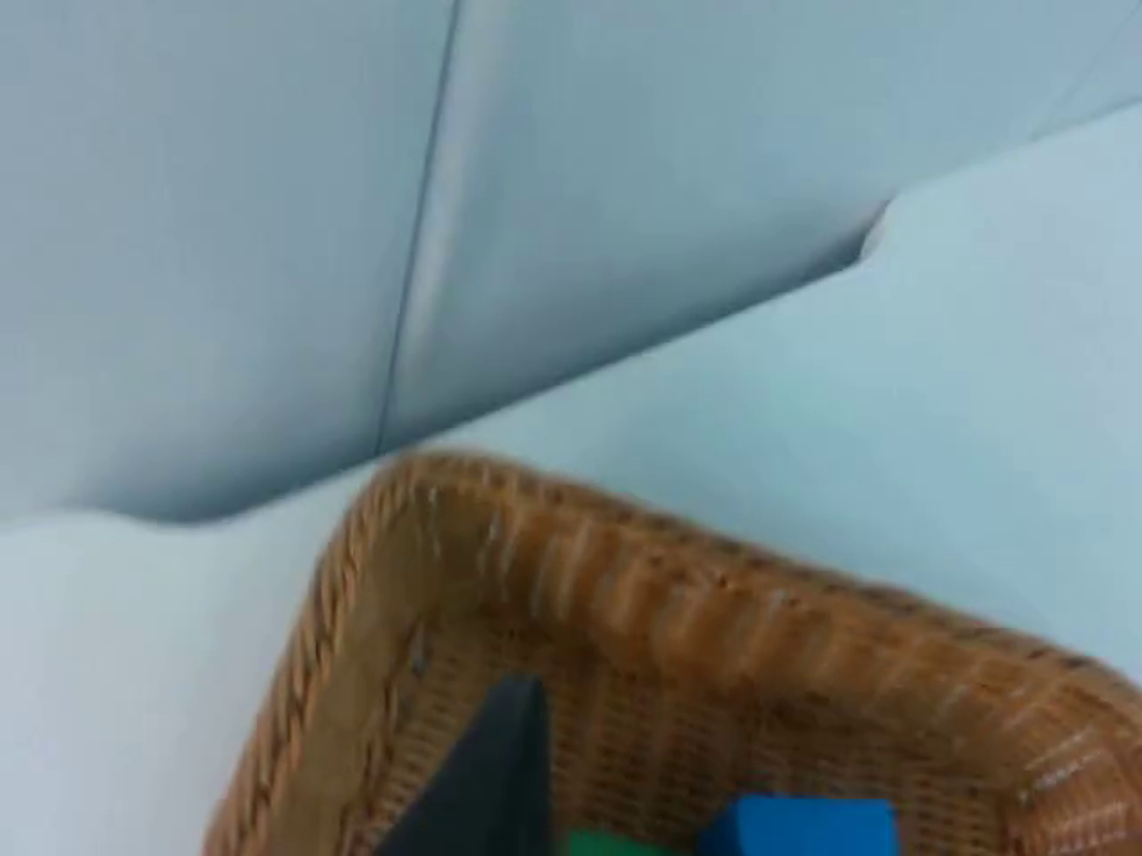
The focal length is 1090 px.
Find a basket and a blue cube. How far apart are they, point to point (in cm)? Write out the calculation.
Basket: pixel (591, 573), depth ≈ 37.7 cm
Blue cube: pixel (798, 831), depth ≈ 33.2 cm
Gap in the image plane ≈ 9.5 cm
Depth gap = 37.7 − 33.2 = 4.5 cm
Distance = √(gap in the image plane² + depth gap²) = √(9.5² + 4.5²) = 10.5 cm
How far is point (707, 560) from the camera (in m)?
0.37
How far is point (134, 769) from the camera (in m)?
0.35
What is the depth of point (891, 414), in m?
0.50
